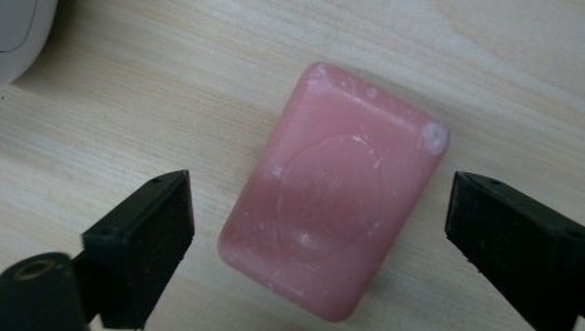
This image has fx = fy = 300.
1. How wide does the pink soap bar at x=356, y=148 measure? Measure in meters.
Something like 0.050 meters.
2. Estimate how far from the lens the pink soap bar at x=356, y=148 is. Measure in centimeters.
About 9.4 centimeters from the camera.
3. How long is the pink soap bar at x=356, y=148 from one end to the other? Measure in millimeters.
Around 75 millimeters long.
